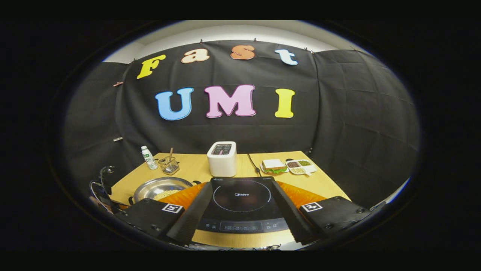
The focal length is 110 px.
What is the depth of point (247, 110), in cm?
74.7
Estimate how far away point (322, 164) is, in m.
0.82
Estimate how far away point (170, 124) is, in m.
0.78
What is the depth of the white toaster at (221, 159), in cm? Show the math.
True span ≈ 12.2 cm
Opposite edges: (207, 159), (236, 159)
Span in pixels = 236 − 207 = 29 px
Depth = focal length × true span ÷ span in pixels = 110 × 12.2 ÷ 29 = 46.3 cm
